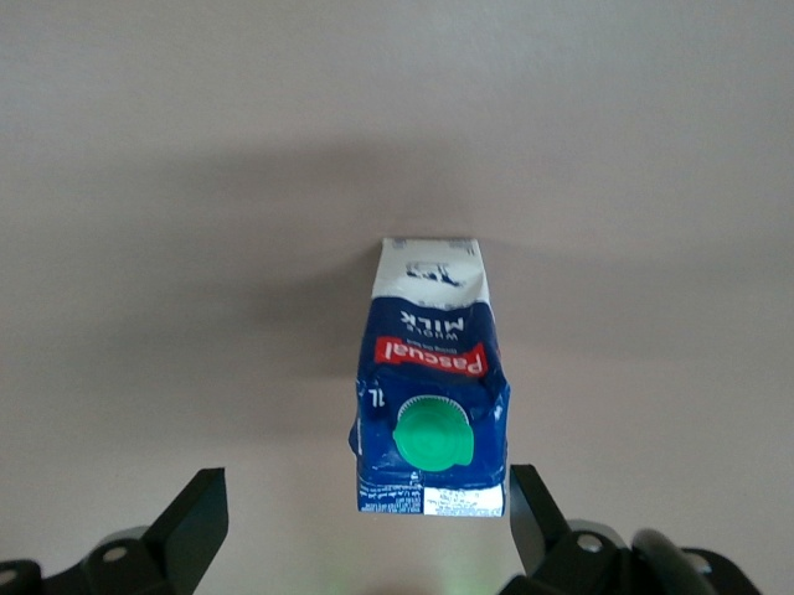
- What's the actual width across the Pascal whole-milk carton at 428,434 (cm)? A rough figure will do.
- Approx. 7 centimeters.
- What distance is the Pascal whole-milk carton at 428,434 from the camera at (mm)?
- Approx. 210 millimeters.
